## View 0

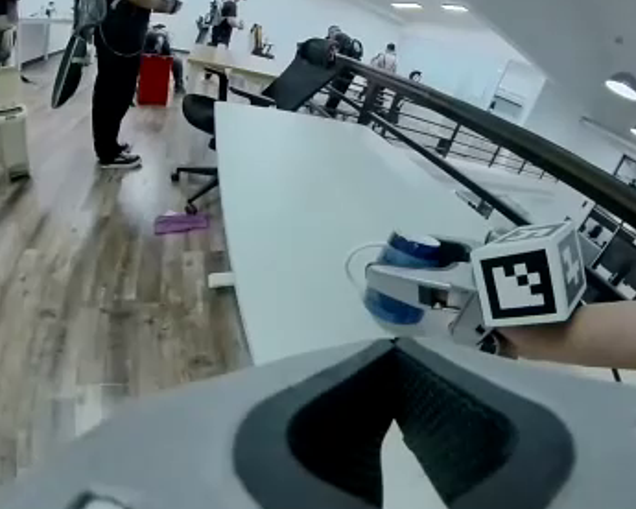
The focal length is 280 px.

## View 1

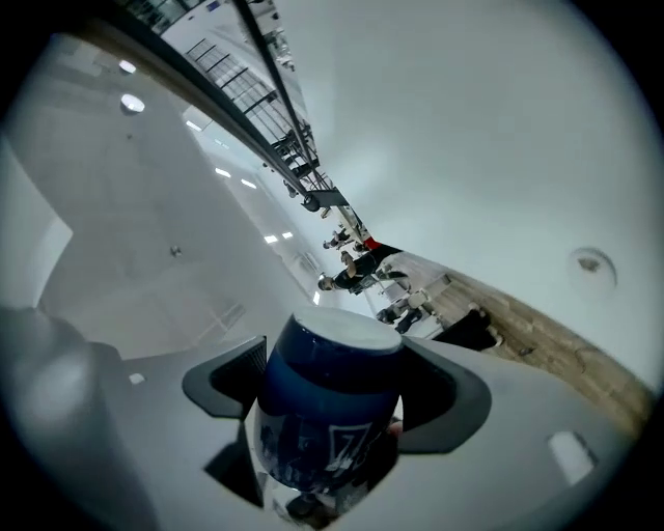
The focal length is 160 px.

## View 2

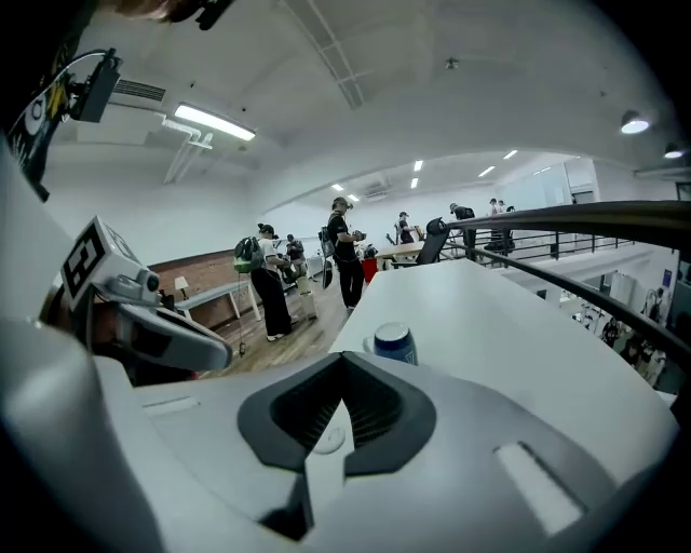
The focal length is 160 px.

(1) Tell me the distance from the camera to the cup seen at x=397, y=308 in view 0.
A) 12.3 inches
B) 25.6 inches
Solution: A) 12.3 inches
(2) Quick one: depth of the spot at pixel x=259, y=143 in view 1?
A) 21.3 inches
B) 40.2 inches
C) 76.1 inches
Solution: A) 21.3 inches
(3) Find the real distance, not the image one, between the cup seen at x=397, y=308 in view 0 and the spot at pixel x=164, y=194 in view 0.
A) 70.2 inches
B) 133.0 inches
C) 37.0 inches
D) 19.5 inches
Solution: A) 70.2 inches
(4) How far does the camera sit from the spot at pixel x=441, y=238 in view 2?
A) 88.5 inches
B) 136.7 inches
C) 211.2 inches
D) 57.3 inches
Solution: D) 57.3 inches
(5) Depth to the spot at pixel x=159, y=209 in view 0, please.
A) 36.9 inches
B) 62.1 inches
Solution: B) 62.1 inches
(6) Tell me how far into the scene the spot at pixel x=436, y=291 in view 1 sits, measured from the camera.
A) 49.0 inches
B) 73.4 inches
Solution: B) 73.4 inches
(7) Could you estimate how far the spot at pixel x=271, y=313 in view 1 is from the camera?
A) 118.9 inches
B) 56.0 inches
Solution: A) 118.9 inches
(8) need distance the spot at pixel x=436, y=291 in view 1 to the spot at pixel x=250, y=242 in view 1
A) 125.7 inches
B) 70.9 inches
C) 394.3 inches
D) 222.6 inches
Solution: A) 125.7 inches
